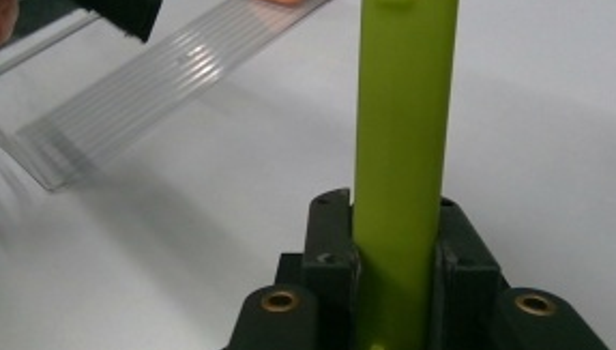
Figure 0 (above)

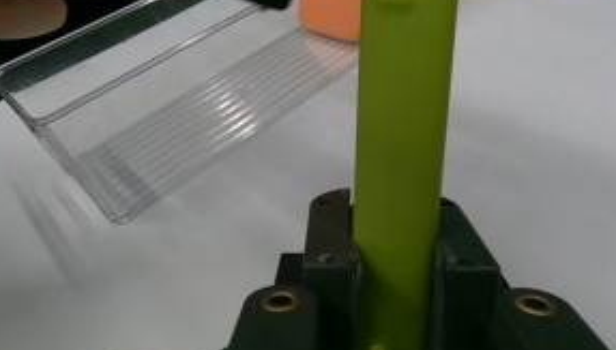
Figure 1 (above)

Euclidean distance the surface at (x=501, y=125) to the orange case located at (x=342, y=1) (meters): 0.16
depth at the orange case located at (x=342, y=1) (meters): 0.35
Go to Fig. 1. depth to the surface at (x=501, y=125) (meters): 0.25
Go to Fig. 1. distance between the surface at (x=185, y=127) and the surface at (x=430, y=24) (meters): 0.28
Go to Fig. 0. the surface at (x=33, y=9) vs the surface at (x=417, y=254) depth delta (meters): 0.23
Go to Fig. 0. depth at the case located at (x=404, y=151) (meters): 0.08
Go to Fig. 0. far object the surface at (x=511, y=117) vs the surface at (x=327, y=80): surface at (x=327, y=80)
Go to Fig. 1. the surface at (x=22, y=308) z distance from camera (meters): 0.24
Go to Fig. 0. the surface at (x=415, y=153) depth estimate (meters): 0.08
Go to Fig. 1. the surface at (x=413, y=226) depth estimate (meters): 0.08
